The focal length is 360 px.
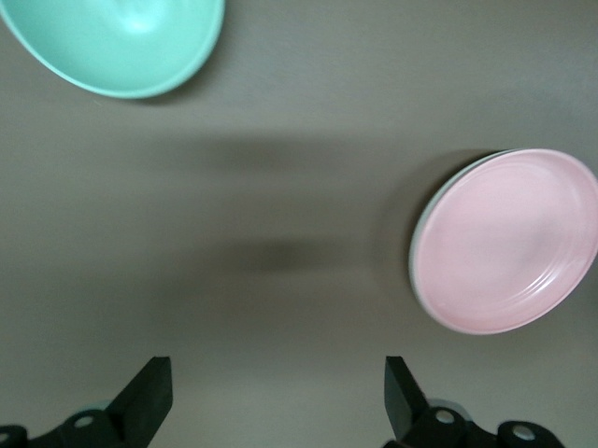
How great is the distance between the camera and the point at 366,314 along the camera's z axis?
388 mm

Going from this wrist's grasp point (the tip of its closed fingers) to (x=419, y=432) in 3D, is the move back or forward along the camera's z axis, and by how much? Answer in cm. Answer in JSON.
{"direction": "back", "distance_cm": 6.7}

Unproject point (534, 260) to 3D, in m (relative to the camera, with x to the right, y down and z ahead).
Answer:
(0.249, 0.035, 0.383)

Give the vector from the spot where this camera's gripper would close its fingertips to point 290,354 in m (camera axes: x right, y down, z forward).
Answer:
(-0.002, 0.075, 0.228)

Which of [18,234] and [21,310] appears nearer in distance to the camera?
[18,234]

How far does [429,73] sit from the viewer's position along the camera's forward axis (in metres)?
0.315

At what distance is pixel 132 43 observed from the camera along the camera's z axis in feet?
0.876

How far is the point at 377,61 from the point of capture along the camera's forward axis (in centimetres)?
30.6

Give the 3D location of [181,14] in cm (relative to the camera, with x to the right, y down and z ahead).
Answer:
(-8.7, -15.4, 25.8)

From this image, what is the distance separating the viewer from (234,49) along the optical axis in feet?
0.944

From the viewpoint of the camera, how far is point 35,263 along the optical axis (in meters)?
0.323

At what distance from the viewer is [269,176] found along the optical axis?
326 mm

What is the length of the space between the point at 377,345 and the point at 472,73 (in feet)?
0.953

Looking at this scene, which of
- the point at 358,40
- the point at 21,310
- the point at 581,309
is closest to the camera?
the point at 358,40

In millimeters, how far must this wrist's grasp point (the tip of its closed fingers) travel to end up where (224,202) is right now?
194

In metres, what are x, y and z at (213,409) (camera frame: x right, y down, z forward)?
(-0.099, 0.203, 0.403)

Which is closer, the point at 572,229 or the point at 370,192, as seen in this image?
the point at 370,192

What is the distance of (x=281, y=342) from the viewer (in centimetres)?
38.5

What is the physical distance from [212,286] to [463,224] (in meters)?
0.254

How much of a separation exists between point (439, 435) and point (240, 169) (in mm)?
265

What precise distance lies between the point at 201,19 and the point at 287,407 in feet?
1.290

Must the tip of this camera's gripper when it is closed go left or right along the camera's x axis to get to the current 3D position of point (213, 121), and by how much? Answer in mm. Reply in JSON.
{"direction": "left", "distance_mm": 64}

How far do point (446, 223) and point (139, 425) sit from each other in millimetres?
310

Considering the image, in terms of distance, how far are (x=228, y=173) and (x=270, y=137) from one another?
0.159 feet

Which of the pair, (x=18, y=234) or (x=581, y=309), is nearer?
(x=18, y=234)

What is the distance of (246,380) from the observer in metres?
0.395

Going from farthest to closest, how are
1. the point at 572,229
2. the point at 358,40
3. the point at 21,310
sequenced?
1. the point at 572,229
2. the point at 21,310
3. the point at 358,40
